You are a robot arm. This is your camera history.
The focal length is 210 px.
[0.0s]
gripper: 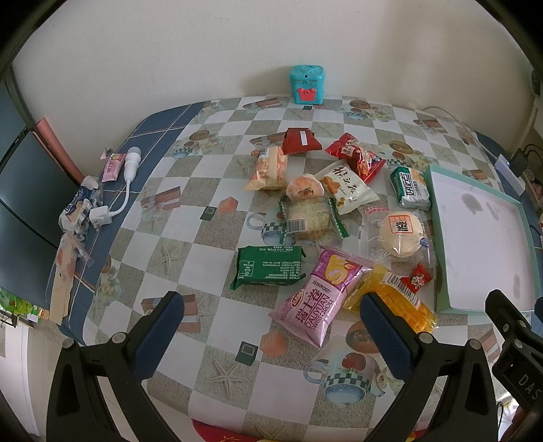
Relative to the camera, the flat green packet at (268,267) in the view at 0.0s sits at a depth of 22.4 cm.
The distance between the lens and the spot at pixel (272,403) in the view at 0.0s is 16.9 cm.
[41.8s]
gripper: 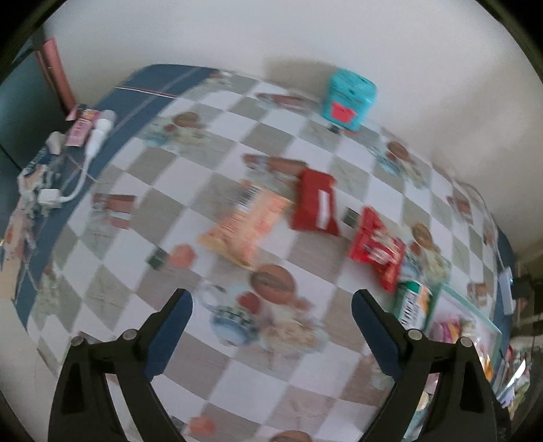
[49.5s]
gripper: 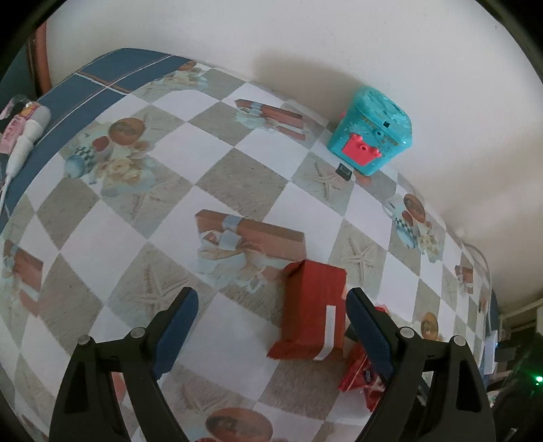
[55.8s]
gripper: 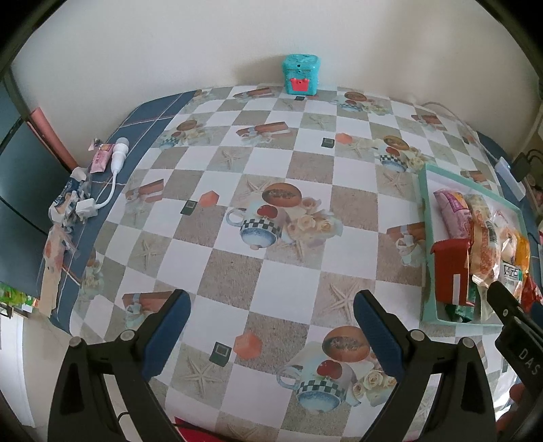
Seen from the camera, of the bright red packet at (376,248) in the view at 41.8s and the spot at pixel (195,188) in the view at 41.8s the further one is the spot at pixel (195,188) in the view at 41.8s.
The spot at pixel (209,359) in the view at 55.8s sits 19.3 cm from the camera.
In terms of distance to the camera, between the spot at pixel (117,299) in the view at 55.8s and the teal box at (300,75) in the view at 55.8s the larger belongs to the teal box at (300,75) in the view at 55.8s.
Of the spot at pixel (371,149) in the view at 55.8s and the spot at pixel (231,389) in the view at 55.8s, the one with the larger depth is the spot at pixel (371,149) in the view at 55.8s.
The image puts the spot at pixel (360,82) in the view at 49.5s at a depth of 20.6 cm.
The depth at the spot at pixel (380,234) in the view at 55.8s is 23.7 cm.
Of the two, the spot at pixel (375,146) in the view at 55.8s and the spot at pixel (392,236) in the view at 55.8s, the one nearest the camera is the spot at pixel (392,236) in the view at 55.8s.
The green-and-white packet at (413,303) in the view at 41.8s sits 19.9 cm from the camera.
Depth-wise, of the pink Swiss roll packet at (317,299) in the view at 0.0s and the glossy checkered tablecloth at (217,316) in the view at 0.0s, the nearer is the pink Swiss roll packet.
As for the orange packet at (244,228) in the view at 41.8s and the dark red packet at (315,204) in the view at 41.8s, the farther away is the dark red packet.
